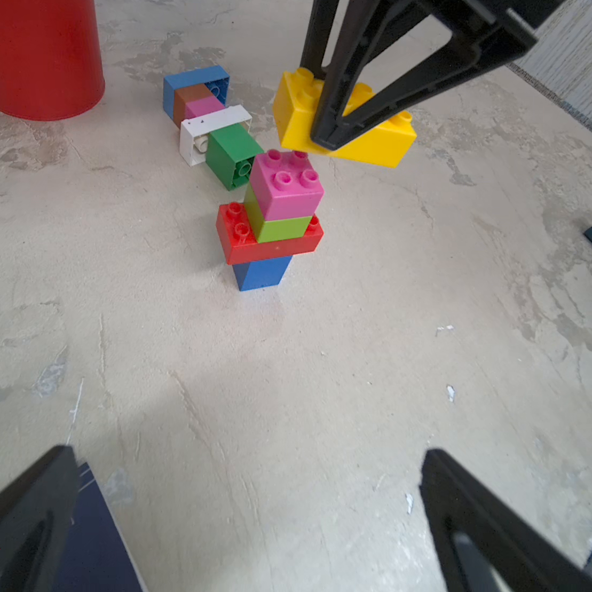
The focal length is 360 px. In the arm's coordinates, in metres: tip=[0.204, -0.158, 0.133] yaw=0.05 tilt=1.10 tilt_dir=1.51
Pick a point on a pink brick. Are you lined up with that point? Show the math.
Pink brick: pixel (285, 180)
Where the gripper would land if lowered straight down: (208, 501)
Gap right in the image: about 0.020 m
Gap up in the image: about 0.125 m
Image right, in the arm's axes = (cos(yaw), sin(yaw)) = (cos(0.05), sin(0.05)) = (0.999, 0.050)
Image up, in the arm's axes = (-sin(yaw), cos(yaw)) = (-0.050, 0.999)
Move = gap right * image right + gap up * image up = 0.020 * (0.999, 0.050) + 0.125 * (-0.050, 0.999) = (0.014, 0.126) m
Target = tip + move = (0.204, -0.158) + (0.014, 0.126) = (0.218, -0.032) m
Length of the move = sqrt(0.014^2 + 0.126^2) = 0.127 m
Lined up (within 0.02 m)? 0.127 >= 0.02, so no
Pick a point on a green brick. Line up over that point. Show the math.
Green brick: pixel (232, 150)
Where the gripper would land if lowered straight down: (208, 501)
Gap right in the image: about 0.000 m
Gap up in the image: about 0.223 m
Image right, in the arm's axes = (cos(yaw), sin(yaw)) = (cos(0.05), sin(0.05)) = (0.999, 0.050)
Image up, in the arm's axes = (-sin(yaw), cos(yaw)) = (-0.050, 0.999)
Move = gap right * image right + gap up * image up = 0.000 * (0.999, 0.050) + 0.223 * (-0.050, 0.999) = (-0.011, 0.223) m
Target = tip + move = (0.204, -0.158) + (-0.011, 0.223) = (0.193, 0.065) m
Length of the move = sqrt((-0.011)^2 + 0.223^2) = 0.223 m
Lined up already (within 0.02 m)? 0.223 >= 0.02, so no
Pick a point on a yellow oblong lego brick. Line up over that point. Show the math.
Yellow oblong lego brick: pixel (381, 146)
Where the gripper would land if lowered straight down: (208, 501)
Gap right in the image: about 0.061 m
Gap up in the image: about 0.127 m
Image right, in the arm's axes = (cos(yaw), sin(yaw)) = (cos(0.05), sin(0.05)) = (0.999, 0.050)
Image up, in the arm's axes = (-sin(yaw), cos(yaw)) = (-0.050, 0.999)
Move = gap right * image right + gap up * image up = 0.061 * (0.999, 0.050) + 0.127 * (-0.050, 0.999) = (0.055, 0.130) m
Target = tip + move = (0.204, -0.158) + (0.055, 0.130) = (0.259, -0.028) m
Length of the move = sqrt(0.055^2 + 0.130^2) = 0.141 m
Lined up already (within 0.02 m)? 0.141 >= 0.02, so no
